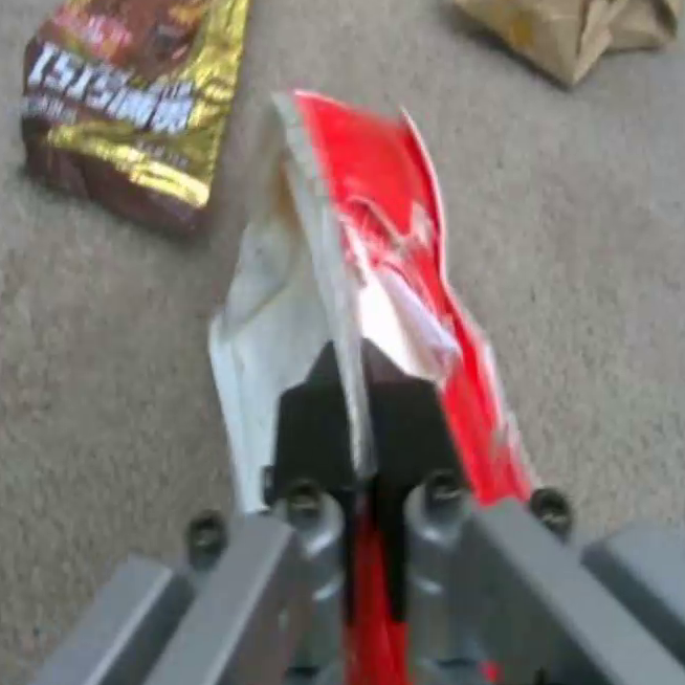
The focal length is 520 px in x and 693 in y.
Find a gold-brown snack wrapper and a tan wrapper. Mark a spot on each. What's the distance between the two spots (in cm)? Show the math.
Gold-brown snack wrapper: pixel (132, 66), depth ≈ 20.8 cm
Tan wrapper: pixel (565, 3), depth ≈ 28.8 cm
Offset in the image plane ≈ 22.2 cm
Depth offset = 28.8 - 20.8 = 8.0 cm
Distance = √(offset in the image plane² + depth offset²) = √(22.2² + 8.0²) = 23.6 cm
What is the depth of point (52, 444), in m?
0.153
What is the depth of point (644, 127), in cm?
31.3
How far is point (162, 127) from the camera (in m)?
0.198
